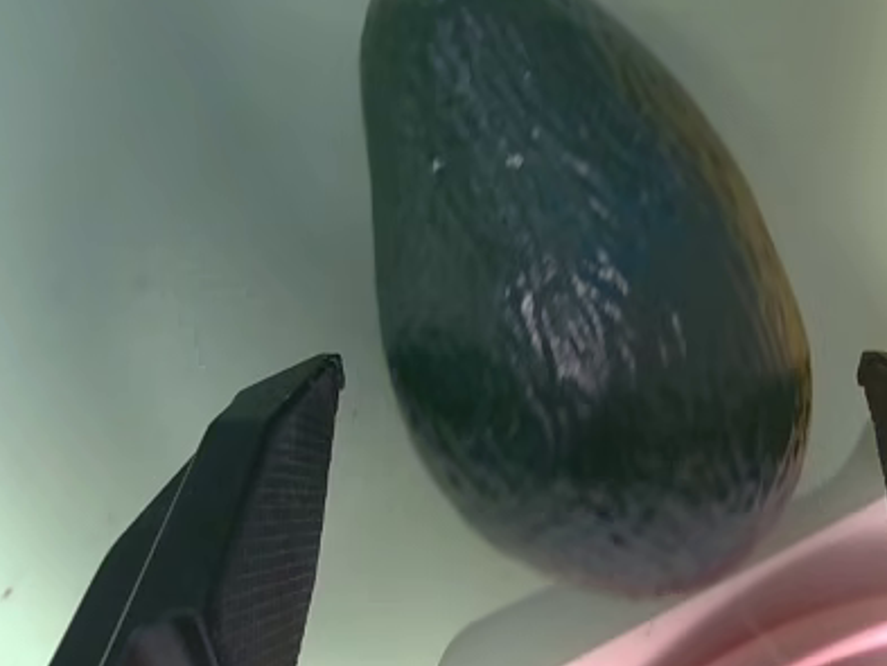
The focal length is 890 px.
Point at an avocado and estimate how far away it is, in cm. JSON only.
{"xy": [585, 265], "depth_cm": 10.8}
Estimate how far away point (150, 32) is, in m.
0.113
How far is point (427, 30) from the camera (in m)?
0.115
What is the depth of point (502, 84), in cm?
11.1
